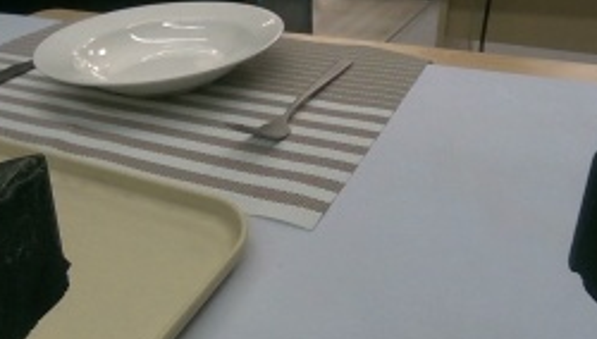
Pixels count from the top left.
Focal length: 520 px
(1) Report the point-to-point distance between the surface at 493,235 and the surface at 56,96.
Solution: 0.361 m
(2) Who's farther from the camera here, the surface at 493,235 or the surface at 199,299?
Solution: the surface at 493,235
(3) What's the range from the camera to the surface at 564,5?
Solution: 1.400 m
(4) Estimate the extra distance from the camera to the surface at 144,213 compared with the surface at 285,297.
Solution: 0.051 m
